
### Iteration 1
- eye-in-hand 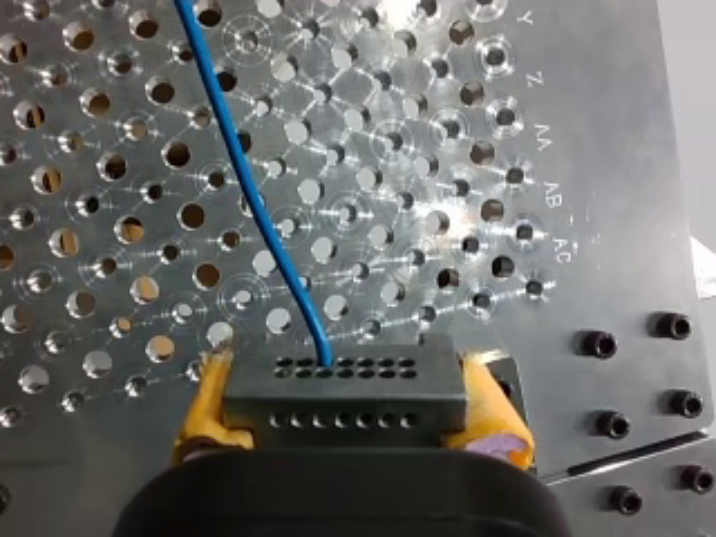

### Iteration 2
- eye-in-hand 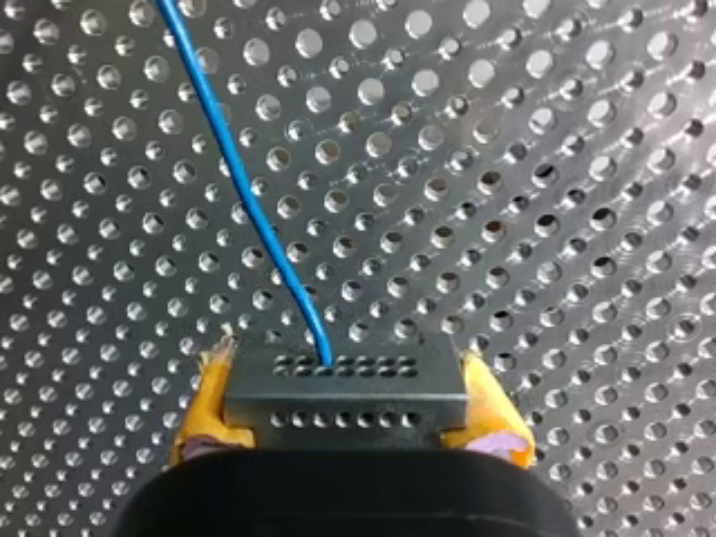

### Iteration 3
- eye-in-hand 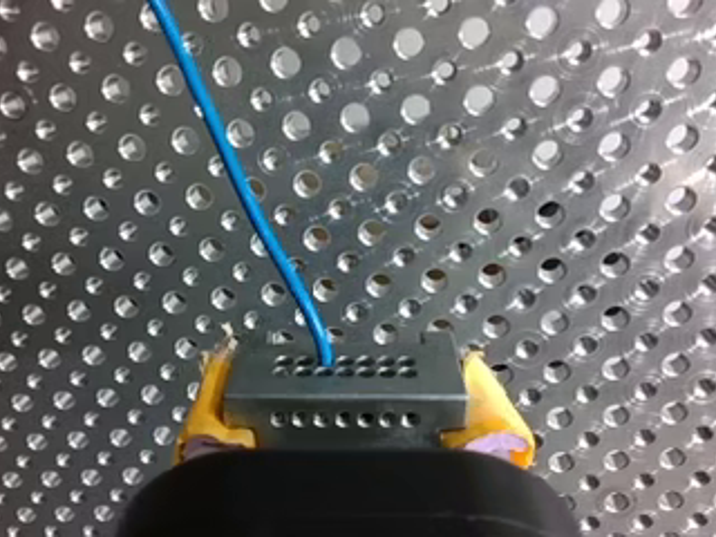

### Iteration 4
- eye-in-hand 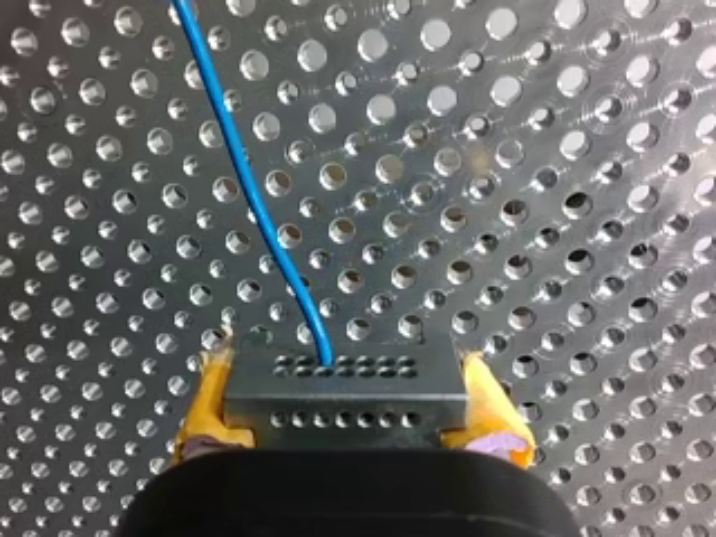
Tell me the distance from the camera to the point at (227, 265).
25.4 centimetres
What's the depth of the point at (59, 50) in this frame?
23.2 centimetres
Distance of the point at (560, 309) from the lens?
24.3 centimetres
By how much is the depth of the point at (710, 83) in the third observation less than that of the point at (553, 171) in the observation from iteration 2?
5.1 centimetres
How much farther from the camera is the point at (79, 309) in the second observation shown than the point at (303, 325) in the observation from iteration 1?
8.0 centimetres
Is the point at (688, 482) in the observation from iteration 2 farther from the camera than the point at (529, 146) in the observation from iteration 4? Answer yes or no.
Yes
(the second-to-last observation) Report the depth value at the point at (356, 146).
22.7 centimetres
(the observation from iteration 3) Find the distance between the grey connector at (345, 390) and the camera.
11.4 centimetres
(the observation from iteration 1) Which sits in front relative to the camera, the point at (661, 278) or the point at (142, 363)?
The point at (142, 363)
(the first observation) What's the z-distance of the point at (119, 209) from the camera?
21.2 centimetres
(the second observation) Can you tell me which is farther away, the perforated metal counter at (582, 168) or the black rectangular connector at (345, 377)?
The perforated metal counter
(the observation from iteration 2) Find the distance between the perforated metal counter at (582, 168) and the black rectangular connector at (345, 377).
17.1 centimetres
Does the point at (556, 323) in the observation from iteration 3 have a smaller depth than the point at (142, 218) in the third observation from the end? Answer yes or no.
Yes
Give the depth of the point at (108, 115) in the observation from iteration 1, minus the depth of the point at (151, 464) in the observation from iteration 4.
-8.7 centimetres
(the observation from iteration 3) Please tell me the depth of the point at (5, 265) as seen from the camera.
26.0 centimetres
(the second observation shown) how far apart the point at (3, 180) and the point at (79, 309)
6.5 centimetres
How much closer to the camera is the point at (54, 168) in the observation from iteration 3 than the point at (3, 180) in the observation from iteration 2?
4.1 centimetres
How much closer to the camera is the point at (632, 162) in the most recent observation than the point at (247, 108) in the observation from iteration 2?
3.9 centimetres
